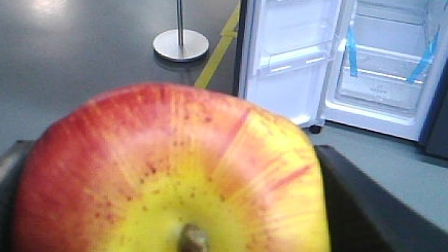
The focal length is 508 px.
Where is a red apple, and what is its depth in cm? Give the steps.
Location: (173, 208)
Endpoints: (17, 199), (324, 199)
Span in pixels = 324 − 17 = 307 px
Real span ≈ 5.8 cm
Distance from the camera = focal length × real span ÷ span in pixels = 508 × 5.8 ÷ 307 = 9.6 cm
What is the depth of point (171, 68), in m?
2.35
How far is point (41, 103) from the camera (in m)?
2.12
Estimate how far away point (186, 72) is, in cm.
232.7
